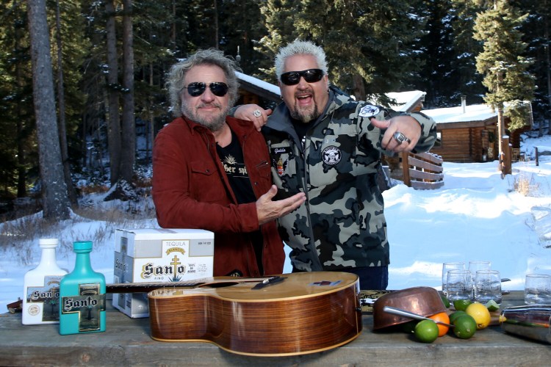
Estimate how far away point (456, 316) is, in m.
1.959
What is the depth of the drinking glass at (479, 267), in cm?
254.9
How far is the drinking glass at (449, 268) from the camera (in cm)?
256.2
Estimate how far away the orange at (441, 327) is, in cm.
191.7
